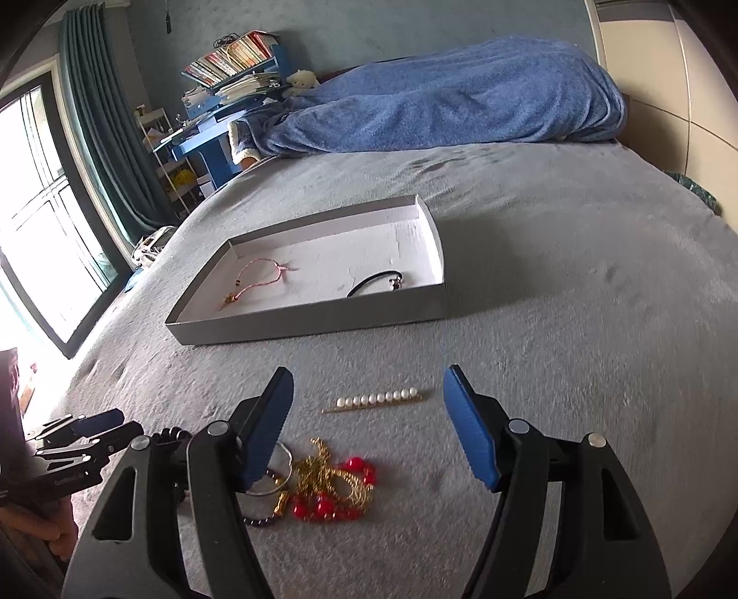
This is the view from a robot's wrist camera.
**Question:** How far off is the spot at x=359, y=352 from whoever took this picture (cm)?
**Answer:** About 22.5 centimeters.

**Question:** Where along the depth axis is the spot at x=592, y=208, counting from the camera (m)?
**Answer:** About 0.306 meters.

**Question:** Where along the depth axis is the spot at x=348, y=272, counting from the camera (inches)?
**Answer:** About 12.1 inches.

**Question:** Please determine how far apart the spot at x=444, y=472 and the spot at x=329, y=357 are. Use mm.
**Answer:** About 127 millimeters.

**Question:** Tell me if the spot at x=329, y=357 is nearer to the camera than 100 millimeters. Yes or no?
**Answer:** No.

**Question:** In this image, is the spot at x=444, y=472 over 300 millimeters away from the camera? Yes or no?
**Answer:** No.

